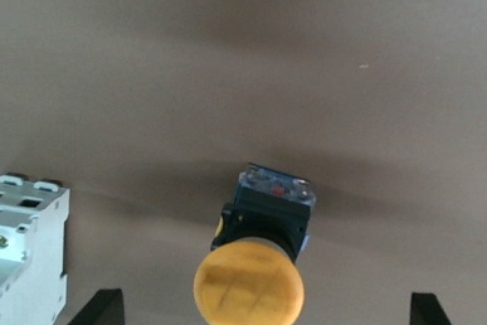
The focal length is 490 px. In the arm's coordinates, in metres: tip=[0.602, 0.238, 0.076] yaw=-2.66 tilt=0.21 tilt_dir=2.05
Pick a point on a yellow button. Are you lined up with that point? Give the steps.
Yellow button: at (251, 292)
Going straight down, the gripper lands at: (272, 300)
Gap right in the image ≈ -0.008 m
Gap up in the image ≈ 0.003 m
Image right, in the arm's axes = (cos(yaw), sin(yaw)) = (cos(-2.66), sin(-2.66)) = (-0.886, -0.463)
Image up, in the arm's axes = (-sin(yaw), cos(yaw)) = (0.463, -0.886)
Move = gap right × image right + gap up × image up = -0.008 × (-0.886, -0.463) + 0.003 × (0.463, -0.886) = (0.008, 0.001) m
Goal = tip + move = (0.602, 0.238) + (0.008, 0.001) = (0.610, 0.239) m
Distance to move = √(0.008² + 0.001²) = 0.008 m
Lined up (within 0.02 m)? 0.008 < 0.02, so yes
